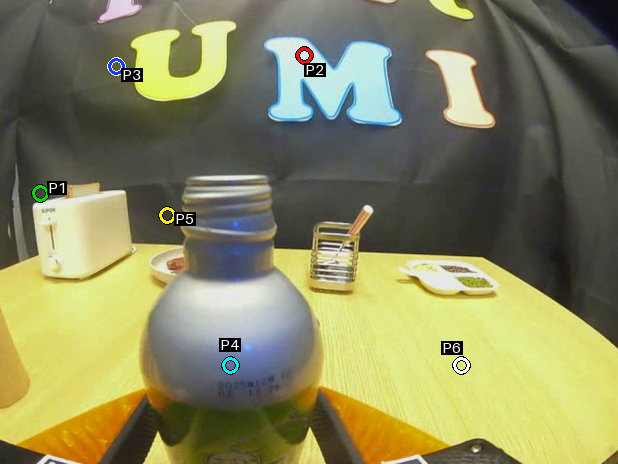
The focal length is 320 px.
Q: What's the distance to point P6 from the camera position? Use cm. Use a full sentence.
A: The distance from the camera to point P6 is 29.1 cm.
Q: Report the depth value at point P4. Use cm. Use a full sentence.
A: The photo places point P4 at a depth of 8.2 cm.
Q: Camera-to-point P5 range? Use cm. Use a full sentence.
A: The z-distance from the camera to point P5 is 80.8 cm.
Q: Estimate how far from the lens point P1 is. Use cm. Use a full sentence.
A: The photo places point P1 at a depth of 80.8 cm.
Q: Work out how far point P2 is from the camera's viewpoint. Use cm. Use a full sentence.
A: Looking through the camera, point P2 is about 71.2 cm away.
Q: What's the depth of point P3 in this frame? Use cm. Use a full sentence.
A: Measured from the camera, point P3 is 72.7 cm away.
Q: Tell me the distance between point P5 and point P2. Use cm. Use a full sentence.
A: Point P2 lies at a distance from point P5 of about 62.9 cm.
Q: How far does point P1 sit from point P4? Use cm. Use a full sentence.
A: The straight-line distance between point P4 and point P1 is 116.6 cm.
